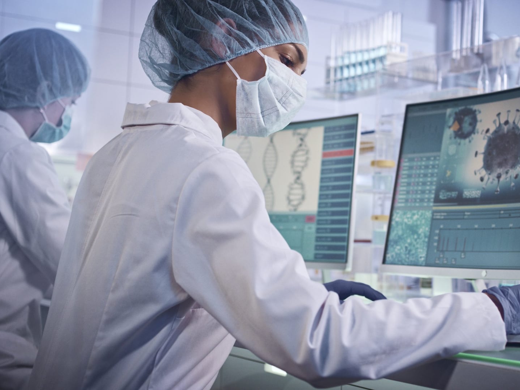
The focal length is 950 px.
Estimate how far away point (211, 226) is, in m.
1.230
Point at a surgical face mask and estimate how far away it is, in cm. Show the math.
Location: (268, 99)
Edge pixels: (238, 135), (291, 70)
Size in pixels = √((291 - 238)² + (135 - 70)²) = 84 px
Actual size ≈ 13.5 cm
Distance = focal length · actual size / size in pixels = 950 · 13.5 / 84 = 152.7 cm
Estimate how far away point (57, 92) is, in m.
2.275
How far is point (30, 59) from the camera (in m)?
2.220
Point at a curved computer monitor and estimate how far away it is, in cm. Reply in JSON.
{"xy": [506, 183], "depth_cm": 167.5}
